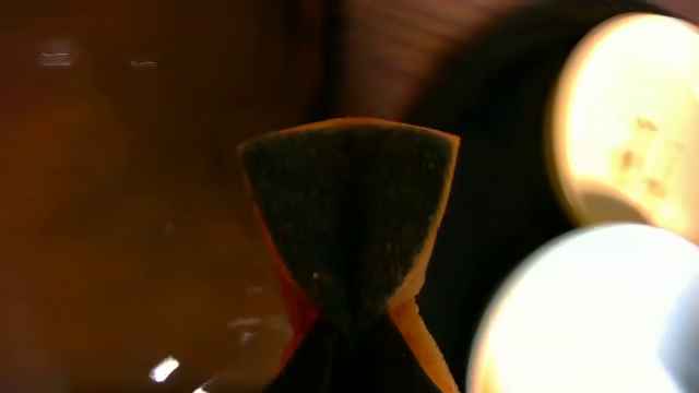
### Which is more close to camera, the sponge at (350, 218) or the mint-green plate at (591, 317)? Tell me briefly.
It looks like the sponge is nearer.

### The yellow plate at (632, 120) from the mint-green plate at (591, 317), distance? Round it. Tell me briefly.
approx 6 in

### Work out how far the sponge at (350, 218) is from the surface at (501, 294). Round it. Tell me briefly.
7 in

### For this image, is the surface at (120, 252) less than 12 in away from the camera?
yes

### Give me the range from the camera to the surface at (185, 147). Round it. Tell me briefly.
7 in, roughly.

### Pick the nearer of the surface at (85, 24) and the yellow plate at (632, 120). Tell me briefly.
Going with the surface at (85, 24).

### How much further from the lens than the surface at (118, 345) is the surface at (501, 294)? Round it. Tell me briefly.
Depth difference is 2 in.

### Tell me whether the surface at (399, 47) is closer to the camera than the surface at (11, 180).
no

